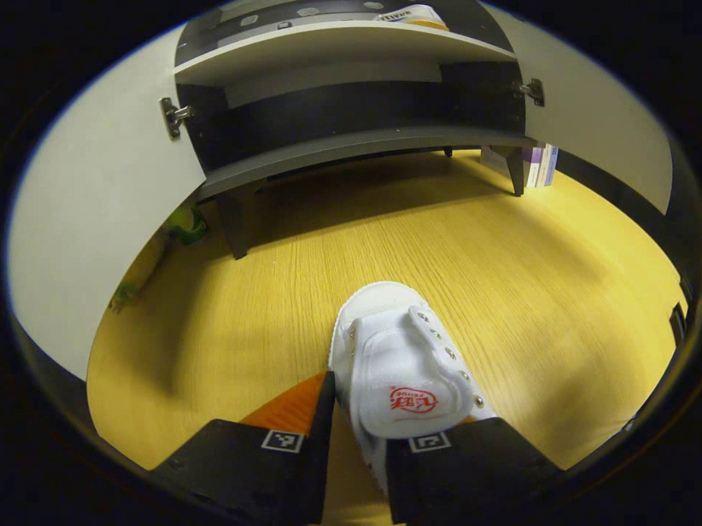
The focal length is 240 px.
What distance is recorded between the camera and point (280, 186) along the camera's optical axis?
17.67 inches

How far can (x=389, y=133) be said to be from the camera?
24.5 centimetres

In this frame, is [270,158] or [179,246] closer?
[270,158]

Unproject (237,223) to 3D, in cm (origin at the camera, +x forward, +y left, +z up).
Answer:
(27.0, 14.5, 5.7)

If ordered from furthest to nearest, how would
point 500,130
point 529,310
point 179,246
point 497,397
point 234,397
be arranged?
point 179,246, point 500,130, point 529,310, point 234,397, point 497,397

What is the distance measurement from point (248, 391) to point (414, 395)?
14.3 centimetres

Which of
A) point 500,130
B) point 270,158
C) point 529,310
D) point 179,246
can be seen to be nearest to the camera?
point 529,310

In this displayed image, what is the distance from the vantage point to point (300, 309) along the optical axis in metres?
0.217

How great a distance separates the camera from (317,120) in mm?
392

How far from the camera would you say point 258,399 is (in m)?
0.150

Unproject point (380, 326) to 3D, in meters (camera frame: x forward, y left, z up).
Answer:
(0.143, -0.019, -0.046)

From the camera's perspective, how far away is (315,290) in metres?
0.232

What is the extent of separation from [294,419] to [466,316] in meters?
0.167

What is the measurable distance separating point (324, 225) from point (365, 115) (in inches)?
12.43

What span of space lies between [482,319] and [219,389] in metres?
0.248

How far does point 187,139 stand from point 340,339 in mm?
265

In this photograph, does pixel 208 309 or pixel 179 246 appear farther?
pixel 179 246

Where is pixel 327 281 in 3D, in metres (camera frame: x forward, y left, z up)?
(0.238, 0.024, -0.022)

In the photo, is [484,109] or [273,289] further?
[484,109]

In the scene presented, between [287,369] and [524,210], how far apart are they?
39.8 centimetres

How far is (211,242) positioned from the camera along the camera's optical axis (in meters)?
0.336

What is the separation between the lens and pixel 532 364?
135 millimetres

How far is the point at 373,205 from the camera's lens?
1.107 feet
